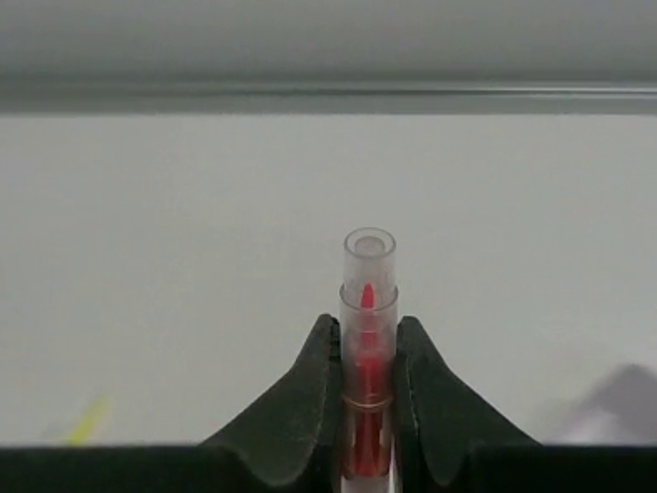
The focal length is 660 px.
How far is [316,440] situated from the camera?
82mm

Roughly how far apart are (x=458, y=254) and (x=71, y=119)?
0.370 m

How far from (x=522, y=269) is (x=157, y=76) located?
1.342ft

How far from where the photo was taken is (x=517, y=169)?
18.75 inches

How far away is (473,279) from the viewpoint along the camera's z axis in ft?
1.423

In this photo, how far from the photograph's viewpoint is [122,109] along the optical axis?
59.4 centimetres

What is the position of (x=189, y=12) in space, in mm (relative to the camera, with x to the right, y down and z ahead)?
(-123, -209, 589)

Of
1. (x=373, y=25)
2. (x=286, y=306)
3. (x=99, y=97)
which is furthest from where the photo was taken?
(x=99, y=97)

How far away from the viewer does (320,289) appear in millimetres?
452

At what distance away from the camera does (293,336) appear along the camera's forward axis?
437mm

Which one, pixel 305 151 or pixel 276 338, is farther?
pixel 305 151

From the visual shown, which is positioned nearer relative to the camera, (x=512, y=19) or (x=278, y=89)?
(x=512, y=19)

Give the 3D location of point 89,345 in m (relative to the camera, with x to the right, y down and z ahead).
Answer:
(-0.163, 0.067, 0.464)

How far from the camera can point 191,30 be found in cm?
60.5

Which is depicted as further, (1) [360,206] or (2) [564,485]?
(1) [360,206]

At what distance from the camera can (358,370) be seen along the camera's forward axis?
121 mm

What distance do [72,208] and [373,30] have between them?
0.943ft

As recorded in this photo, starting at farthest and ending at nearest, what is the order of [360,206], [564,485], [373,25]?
[373,25]
[360,206]
[564,485]

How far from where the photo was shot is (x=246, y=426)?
8.7cm

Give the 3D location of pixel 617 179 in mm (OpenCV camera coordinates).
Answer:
(207, -48, 456)

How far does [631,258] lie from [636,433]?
0.147 meters

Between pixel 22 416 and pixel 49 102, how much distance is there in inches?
11.98

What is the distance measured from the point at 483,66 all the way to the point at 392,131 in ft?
0.369
